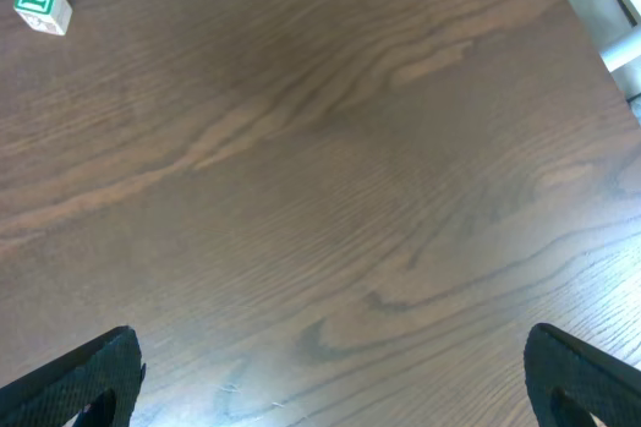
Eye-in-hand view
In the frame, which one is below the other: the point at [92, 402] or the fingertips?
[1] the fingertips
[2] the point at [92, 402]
[2] the point at [92, 402]
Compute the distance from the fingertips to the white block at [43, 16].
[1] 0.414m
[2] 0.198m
[1] 0.414m
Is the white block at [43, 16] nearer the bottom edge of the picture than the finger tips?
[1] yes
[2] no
[2] no
